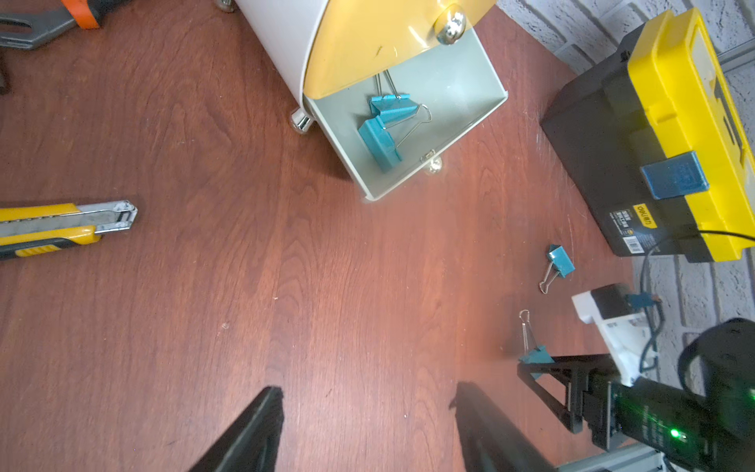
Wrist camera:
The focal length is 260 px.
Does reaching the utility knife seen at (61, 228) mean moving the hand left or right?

Left.

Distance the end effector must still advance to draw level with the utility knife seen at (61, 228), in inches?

3.9 inches.

